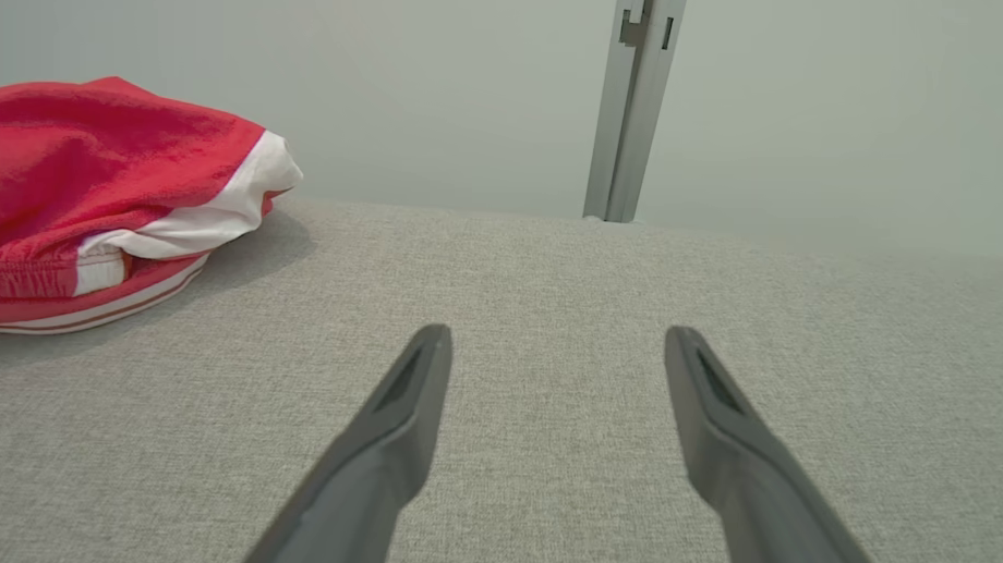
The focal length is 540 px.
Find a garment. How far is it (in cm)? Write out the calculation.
Location: (59, 196)
Edge pixels: (73, 84), (73, 330)
Apparent span = 330 − 84 = 246 px
Actual span ≈ 11.3 cm
Depth = focal length × actual span ÷ apparent span = 540 × 11.3 ÷ 246 = 24.8 cm
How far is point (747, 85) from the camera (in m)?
0.66
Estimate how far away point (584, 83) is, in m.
0.64
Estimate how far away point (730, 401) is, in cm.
8.7
